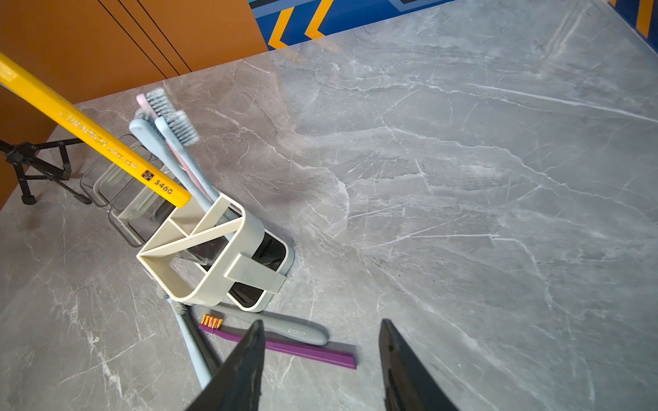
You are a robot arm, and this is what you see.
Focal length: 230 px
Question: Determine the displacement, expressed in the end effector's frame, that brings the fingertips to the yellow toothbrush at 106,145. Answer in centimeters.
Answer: The gripper should go 13.3 cm left, 5.3 cm up and 7.7 cm forward.

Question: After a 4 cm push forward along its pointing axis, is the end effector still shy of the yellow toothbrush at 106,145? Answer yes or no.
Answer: Yes.

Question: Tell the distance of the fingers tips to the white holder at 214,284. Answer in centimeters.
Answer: About 11.9 cm straight-line.

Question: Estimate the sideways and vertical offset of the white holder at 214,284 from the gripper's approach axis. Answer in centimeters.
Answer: The sideways and vertical offset from the gripper's axis to the white holder at 214,284 is 8.5 cm left and 4.7 cm down.

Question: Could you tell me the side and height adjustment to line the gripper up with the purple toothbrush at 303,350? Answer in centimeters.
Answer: It needs 1.9 cm left and 13.8 cm down.

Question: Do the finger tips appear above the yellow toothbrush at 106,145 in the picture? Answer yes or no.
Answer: No.

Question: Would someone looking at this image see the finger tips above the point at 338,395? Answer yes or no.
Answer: Yes.

